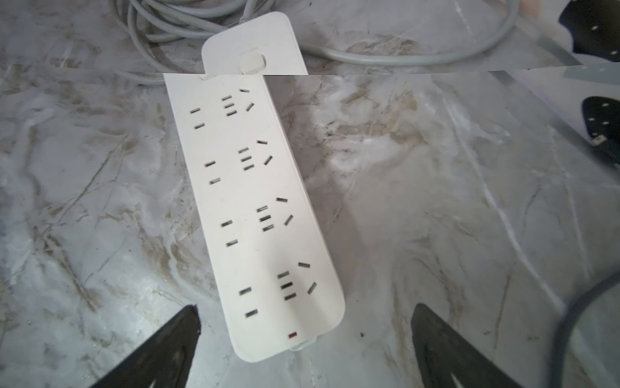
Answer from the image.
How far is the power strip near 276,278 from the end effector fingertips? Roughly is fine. Looks like 3 centimeters.
